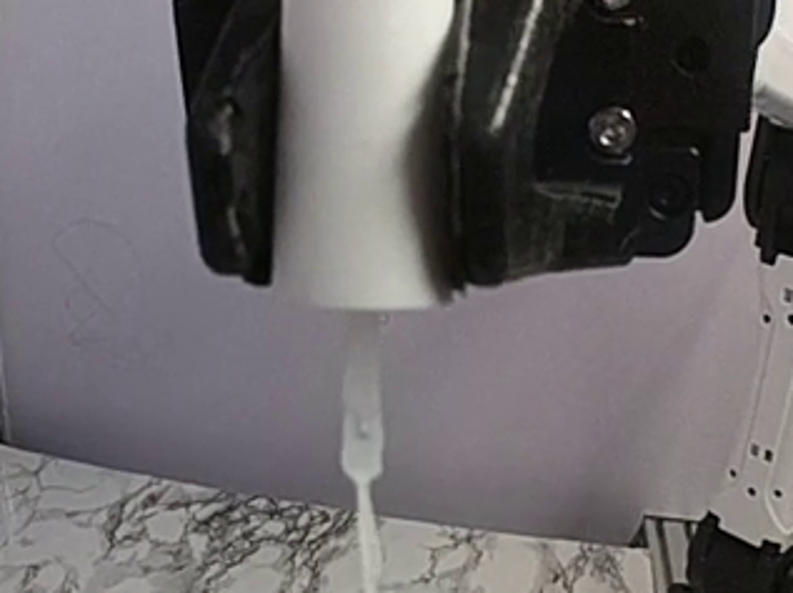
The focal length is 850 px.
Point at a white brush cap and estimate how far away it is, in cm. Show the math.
Position in the image: (363, 123)
Opposite edges: (277, 129), (433, 132)
Size in pixels = √((433 - 277)² + (132 - 129)²) = 156 px
Actual size ≈ 1.3 cm
Depth = focal length · actual size / size in pixels = 850 · 1.3 / 156 = 7.1 cm
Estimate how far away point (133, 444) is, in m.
0.879
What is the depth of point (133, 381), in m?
0.852
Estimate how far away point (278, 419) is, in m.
0.837
